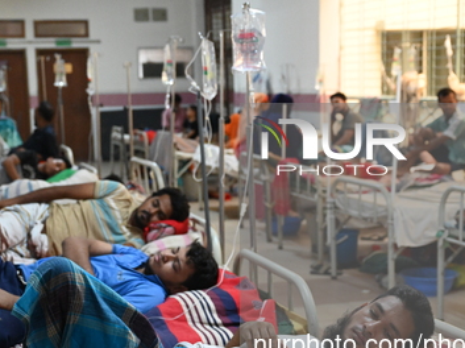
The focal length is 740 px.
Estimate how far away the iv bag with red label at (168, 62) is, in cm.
434.8
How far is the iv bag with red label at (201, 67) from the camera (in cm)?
332.2
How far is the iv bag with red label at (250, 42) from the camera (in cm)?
275.8
